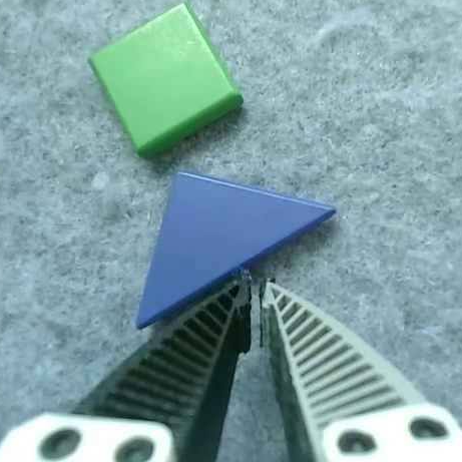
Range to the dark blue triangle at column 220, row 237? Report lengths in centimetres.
roughly 12.7 cm

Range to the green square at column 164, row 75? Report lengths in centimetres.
roughly 13.4 cm

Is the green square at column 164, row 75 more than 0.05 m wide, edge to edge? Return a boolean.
false

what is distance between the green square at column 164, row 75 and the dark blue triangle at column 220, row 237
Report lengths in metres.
roughly 0.051 m

